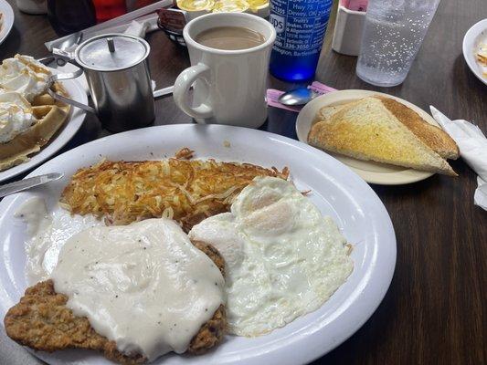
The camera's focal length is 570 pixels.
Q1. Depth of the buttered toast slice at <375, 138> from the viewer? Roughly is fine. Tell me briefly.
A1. About 506 millimetres.

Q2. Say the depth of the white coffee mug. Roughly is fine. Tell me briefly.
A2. 476 millimetres or so.

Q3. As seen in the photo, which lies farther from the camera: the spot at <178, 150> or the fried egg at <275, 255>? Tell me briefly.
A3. That would be the spot at <178, 150>.

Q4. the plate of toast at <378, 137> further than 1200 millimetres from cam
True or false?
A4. False.

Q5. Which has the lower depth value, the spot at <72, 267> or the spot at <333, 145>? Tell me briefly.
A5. The spot at <72, 267> is the nearer one.

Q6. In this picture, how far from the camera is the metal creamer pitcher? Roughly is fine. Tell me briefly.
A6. 489 millimetres from the camera.

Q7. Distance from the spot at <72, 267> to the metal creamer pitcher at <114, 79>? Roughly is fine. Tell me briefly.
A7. Looks like 174 millimetres.

